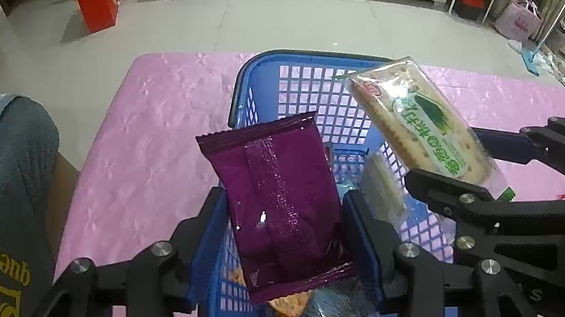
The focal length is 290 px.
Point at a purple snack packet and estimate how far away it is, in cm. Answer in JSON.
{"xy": [272, 167], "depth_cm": 11.8}
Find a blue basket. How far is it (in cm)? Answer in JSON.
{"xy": [278, 85], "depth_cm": 29.2}
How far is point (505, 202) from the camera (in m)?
0.09
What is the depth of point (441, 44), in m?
1.28
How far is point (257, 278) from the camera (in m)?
0.10
